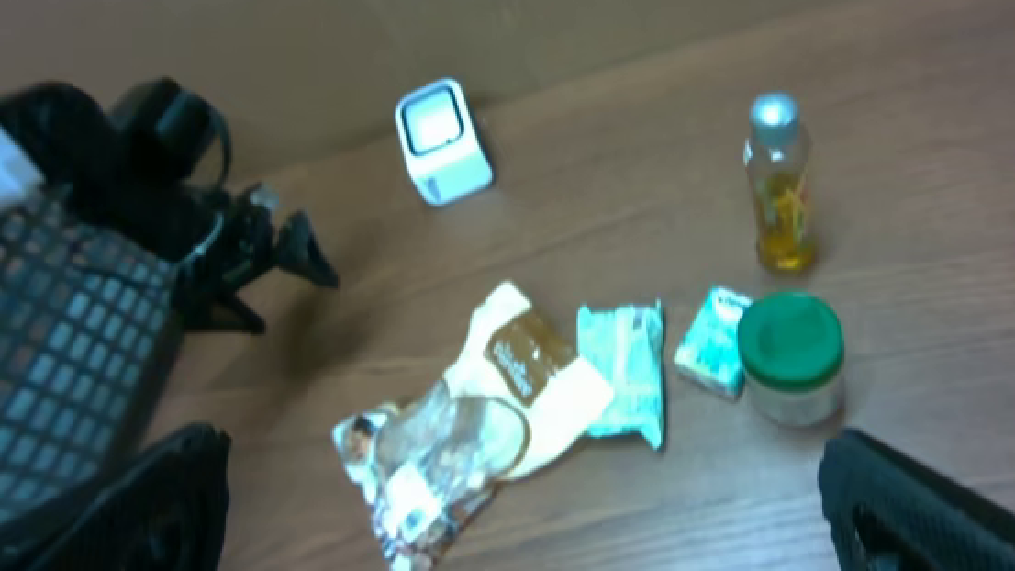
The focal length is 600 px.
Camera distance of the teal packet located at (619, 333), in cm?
Close to 50.6 centimetres.
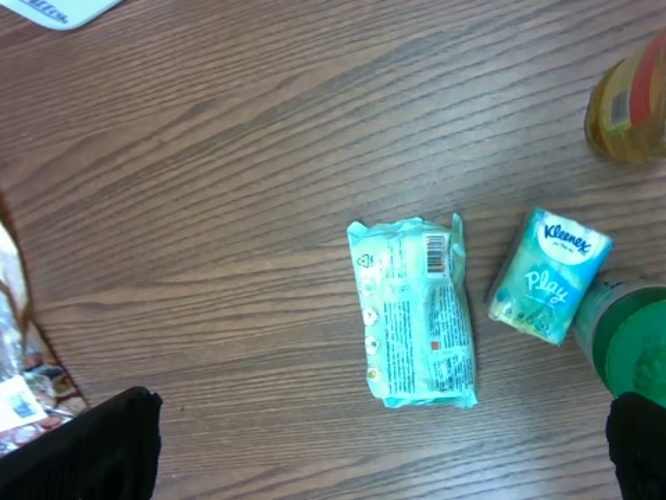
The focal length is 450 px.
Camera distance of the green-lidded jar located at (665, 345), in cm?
Close to 21.3 centimetres.
